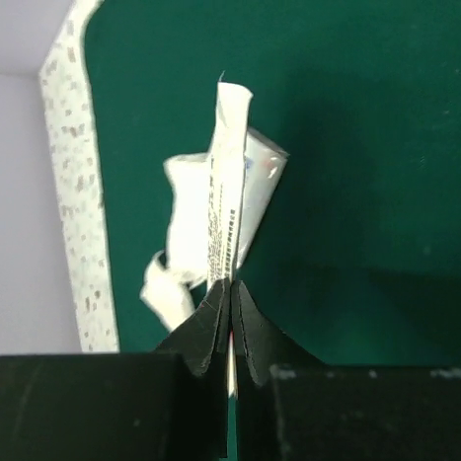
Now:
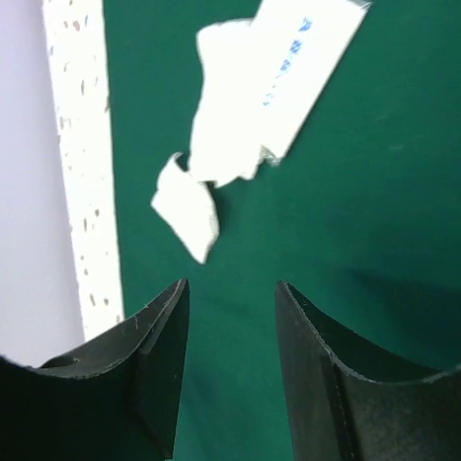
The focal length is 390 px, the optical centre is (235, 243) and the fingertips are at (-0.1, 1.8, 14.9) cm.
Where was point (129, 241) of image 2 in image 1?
[126, 324]
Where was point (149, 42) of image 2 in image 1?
[132, 157]
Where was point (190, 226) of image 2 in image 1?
[173, 318]
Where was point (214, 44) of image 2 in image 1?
[179, 173]
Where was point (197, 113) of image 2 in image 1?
[172, 224]
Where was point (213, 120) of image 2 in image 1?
[186, 231]
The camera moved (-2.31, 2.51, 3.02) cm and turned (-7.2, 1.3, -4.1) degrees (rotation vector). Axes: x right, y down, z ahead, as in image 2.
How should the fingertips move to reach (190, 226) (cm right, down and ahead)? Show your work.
In image 1: (173, 318)
Lens distortion: small
Corrected for the turn = (173, 318) rotated by (7.2, -1.3, 4.1) degrees = (161, 263)
Parallax in y = 263 - 226 = 37 px
Pixels from centre = 263 - 243 = 20 px
Depth = (focal length * move down - pixels from centre * move ahead) / parallax = (390 * 2.51 - 20 * 3.02) / 37 = (978.9 - 60.4) / 37 = 918.5 / 37 = 24.8 cm
Right of the camera = (x - centre x) * depth / focal length = (190 - 235) * 24.8 / 390 = -2.9 cm
Down from the camera = (y - centre y) * depth / focal length = (226 - 243) * 24.8 / 390 = -1.1 cm
From the fingertips = (right, down, depth) - fingertips = (-2.9, -1.1, 24.8) - (-0.1, 1.8, 14.9) = (-2.8, -2.9, 9.9) cm
Between the fingers? no
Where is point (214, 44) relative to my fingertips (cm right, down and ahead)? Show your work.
In image 1: (179, 173)
Lens distortion: small
Corrected for the turn = (179, 173) rotated by (7.2, -1.3, 4.1) degrees = (175, 116)
Parallax in y = 116 - 44 = 72 px
Pixels from centre = 116 - 243 = -127 px
Depth = (focal length * move down - pixels from centre * move ahead) / parallax = (390 * 2.51 - (-127) * 3.02) / 72 = (978.9 - (-383.54)) / 72 = 1362.44 / 72 = 18.9 cm
Right of the camera = (x - centre x) * depth / focal length = (214 - 235) * 18.9 / 390 = -1.0 cm
Down from the camera = (y - centre y) * depth / focal length = (44 - 243) * 18.9 / 390 = -9.6 cm
From the fingertips = (right, down, depth) - fingertips = (-1.0, -9.6, 18.9) - (-0.1, 1.8, 14.9) = (-0.9, -11.4, 4.0) cm
Between the fingers? no
